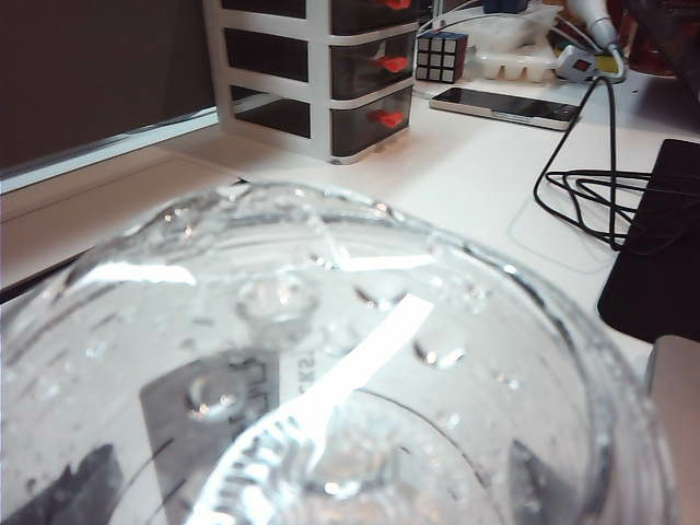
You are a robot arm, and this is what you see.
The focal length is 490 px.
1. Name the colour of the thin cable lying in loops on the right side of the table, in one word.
Black
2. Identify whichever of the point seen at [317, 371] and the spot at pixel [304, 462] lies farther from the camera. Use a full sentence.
When the point seen at [317, 371] and the spot at pixel [304, 462] are compared by camera distance, the farther is the point seen at [317, 371].
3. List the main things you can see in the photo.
Clear plastic object, small drawer unit, puzzle cube, phone, black cable
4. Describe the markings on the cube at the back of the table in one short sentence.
Its visible faces are divided into a grid of small squares.
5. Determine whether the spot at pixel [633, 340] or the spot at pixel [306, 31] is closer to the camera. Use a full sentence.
Of the spot at pixel [633, 340] and the spot at pixel [306, 31], the lower depth value goes to the spot at pixel [633, 340].
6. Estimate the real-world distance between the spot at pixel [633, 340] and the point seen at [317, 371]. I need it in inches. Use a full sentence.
The real-world distance between the spot at pixel [633, 340] and the point seen at [317, 371] is approximately 6.5 inches.
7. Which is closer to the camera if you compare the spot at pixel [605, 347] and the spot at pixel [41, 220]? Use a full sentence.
Depth-wise, of the spot at pixel [605, 347] and the spot at pixel [41, 220], the nearer is the spot at pixel [605, 347].
